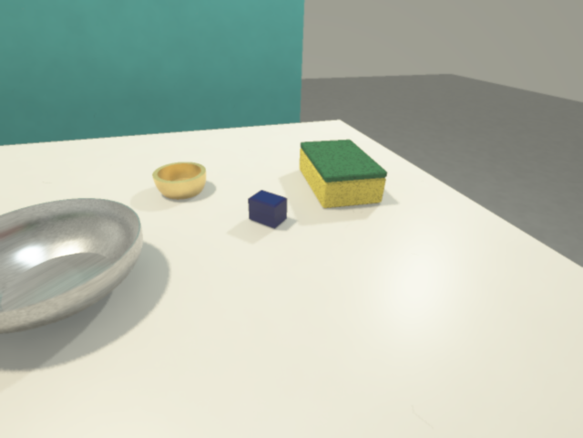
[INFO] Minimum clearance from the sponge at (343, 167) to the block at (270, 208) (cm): 4.0 cm
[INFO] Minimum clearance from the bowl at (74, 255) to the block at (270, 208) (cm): 8.7 cm
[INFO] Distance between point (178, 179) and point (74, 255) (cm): 13.2 cm
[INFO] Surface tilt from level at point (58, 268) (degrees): 0°
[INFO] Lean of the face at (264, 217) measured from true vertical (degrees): 0°
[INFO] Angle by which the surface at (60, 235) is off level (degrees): 39°
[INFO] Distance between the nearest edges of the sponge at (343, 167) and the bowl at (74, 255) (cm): 15.6 cm
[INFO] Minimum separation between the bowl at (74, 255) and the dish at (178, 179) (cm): 6.3 cm
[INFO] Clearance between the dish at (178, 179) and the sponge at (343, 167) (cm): 10.6 cm
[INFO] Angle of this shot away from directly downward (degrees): 57°
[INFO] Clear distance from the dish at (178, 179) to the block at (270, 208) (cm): 6.7 cm
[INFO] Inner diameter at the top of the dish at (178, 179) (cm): 4.2 cm
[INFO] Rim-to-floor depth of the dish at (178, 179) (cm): 1.6 cm
